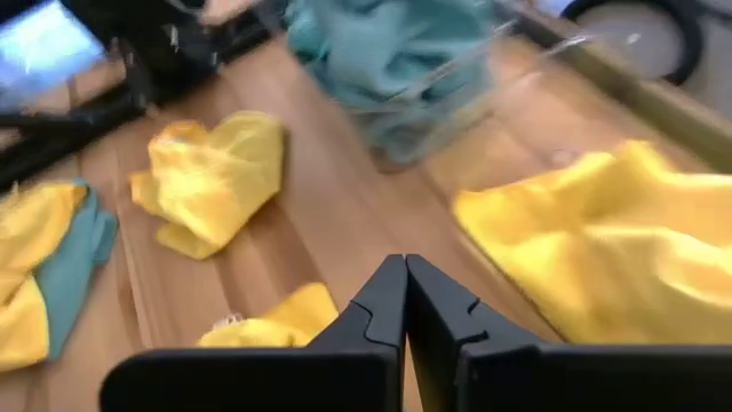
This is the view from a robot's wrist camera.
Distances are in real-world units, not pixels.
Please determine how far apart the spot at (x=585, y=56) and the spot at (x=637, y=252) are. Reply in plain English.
Straight-line distance, the spot at (x=585, y=56) to the spot at (x=637, y=252): 269 mm.
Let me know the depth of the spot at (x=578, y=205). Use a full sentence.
The camera sees the spot at (x=578, y=205) at a depth of 262 mm.
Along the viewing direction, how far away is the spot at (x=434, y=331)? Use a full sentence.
The depth at the spot at (x=434, y=331) is 74 mm.
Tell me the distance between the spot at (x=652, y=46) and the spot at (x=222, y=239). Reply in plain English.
Straight-line distance, the spot at (x=652, y=46) to the spot at (x=222, y=239): 1732 mm.
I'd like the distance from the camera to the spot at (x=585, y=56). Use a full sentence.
The camera sees the spot at (x=585, y=56) at a depth of 375 mm.
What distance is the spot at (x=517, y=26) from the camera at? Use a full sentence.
From where the picture was taken, the spot at (x=517, y=26) is about 426 mm away.
